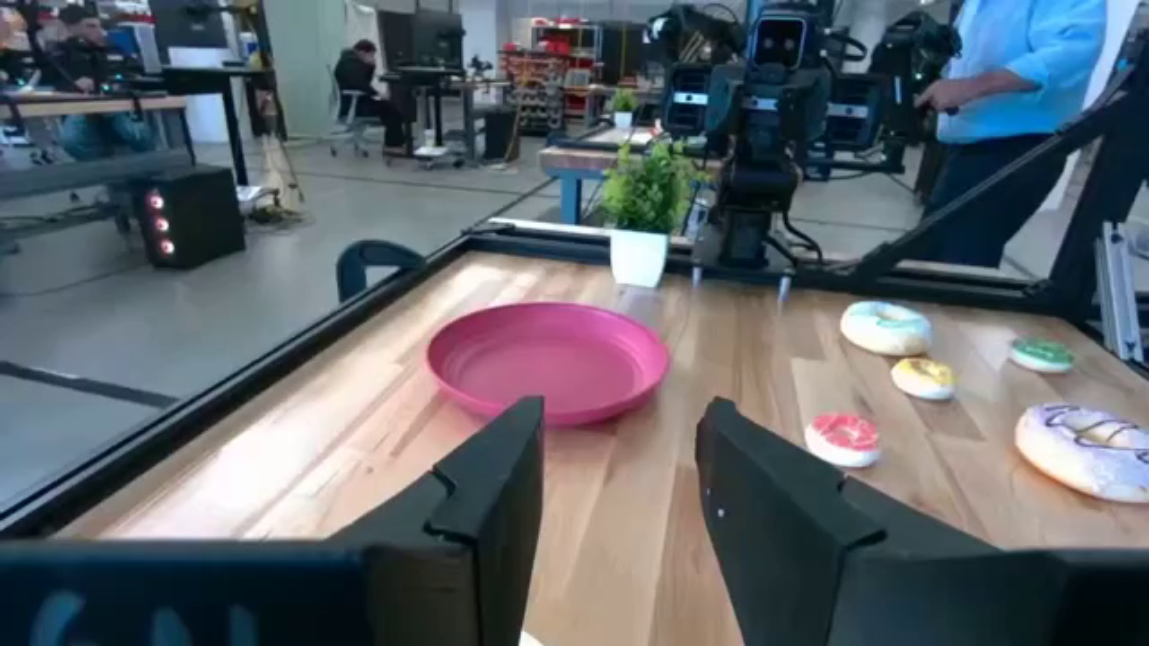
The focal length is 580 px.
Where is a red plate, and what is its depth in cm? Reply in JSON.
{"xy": [568, 352], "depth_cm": 52.9}
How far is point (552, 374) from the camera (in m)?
0.492
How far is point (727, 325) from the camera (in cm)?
61.1
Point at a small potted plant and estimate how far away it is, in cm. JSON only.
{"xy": [649, 178], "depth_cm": 66.8}
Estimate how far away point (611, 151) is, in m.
1.951
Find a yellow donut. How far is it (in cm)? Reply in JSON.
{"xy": [923, 377], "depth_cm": 48.8}
